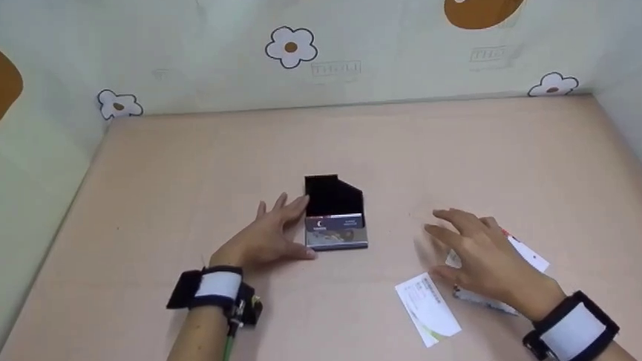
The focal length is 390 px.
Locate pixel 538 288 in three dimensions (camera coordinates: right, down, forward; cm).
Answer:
(24.4, 12.0, 42.5)

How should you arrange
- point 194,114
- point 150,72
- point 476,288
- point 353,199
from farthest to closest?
point 194,114 → point 150,72 → point 353,199 → point 476,288

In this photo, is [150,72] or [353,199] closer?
[353,199]

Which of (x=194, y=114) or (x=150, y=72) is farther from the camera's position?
(x=194, y=114)

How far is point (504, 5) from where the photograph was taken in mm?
596

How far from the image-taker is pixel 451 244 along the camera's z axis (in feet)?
1.622

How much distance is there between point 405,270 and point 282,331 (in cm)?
19.3

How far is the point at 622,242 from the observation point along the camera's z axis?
0.565 m

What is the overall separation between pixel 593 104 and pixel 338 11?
1.836 feet

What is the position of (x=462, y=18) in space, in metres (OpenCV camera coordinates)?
(0.235, -0.267, 0.617)

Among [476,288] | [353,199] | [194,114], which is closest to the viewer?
[476,288]

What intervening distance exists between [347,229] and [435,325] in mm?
187

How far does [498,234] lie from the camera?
0.495 meters

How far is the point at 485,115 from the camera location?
0.746m

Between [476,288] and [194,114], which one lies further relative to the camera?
[194,114]

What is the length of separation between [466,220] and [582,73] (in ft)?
1.480

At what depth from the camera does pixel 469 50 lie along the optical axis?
67.8 centimetres

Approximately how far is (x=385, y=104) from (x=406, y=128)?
0.091 m

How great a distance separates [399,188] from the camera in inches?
25.65

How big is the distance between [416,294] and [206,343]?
11.16 inches

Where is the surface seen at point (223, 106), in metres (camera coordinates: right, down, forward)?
(-0.198, -0.150, 0.797)

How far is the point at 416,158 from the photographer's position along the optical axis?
2.239 feet

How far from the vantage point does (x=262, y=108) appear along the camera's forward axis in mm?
806
